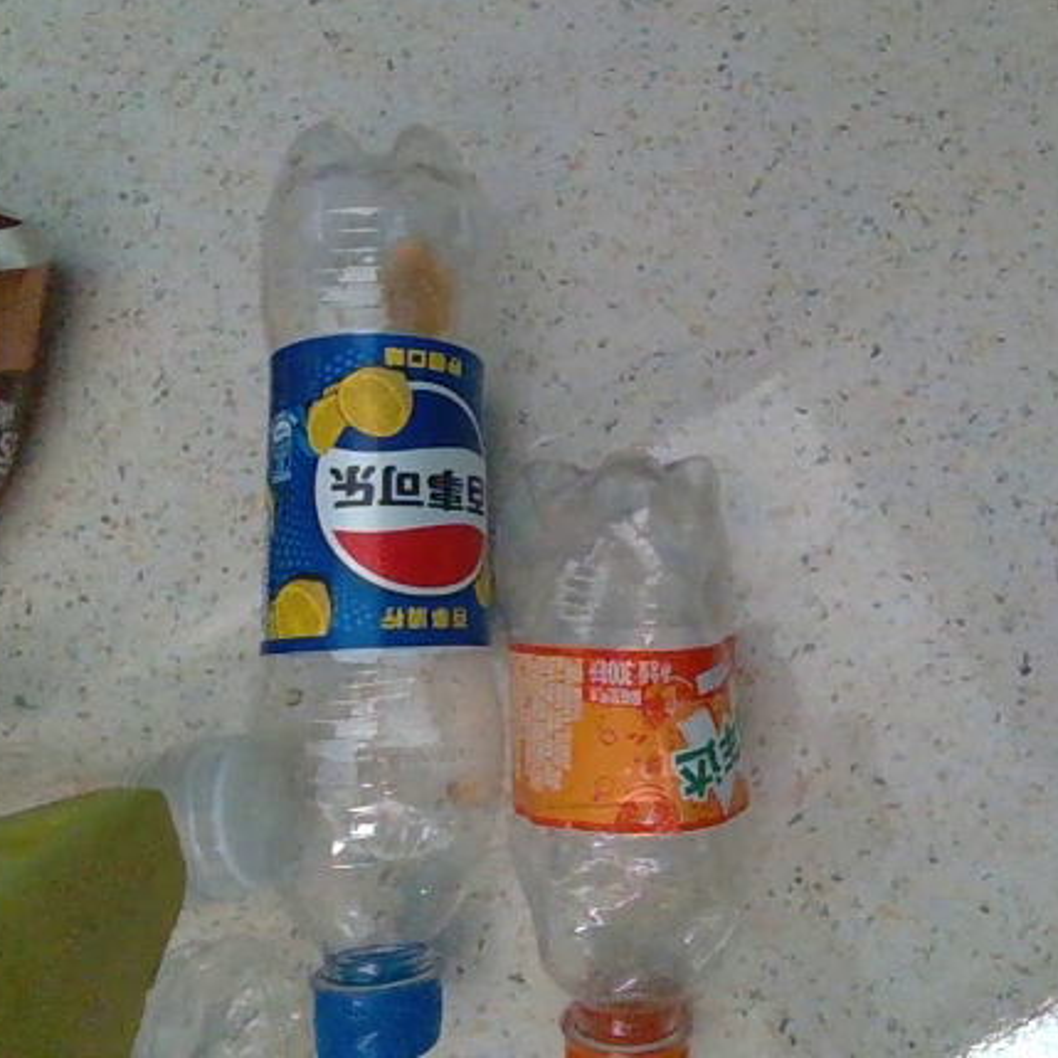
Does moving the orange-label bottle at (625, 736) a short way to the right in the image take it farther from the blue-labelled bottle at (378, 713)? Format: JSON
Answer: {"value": "yes"}
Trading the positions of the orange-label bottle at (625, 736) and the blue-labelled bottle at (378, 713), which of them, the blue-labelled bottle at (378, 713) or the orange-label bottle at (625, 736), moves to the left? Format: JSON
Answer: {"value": "the orange-label bottle"}
